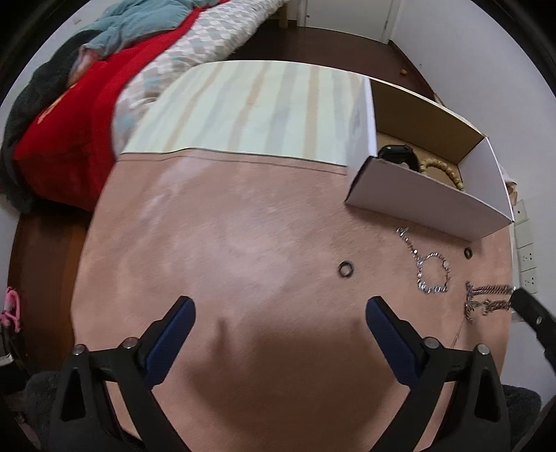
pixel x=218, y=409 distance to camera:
13 centimeters
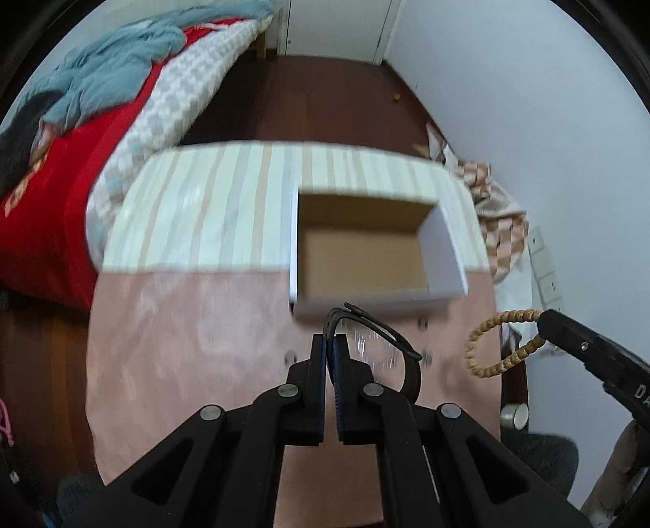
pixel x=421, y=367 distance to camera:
27 centimeters
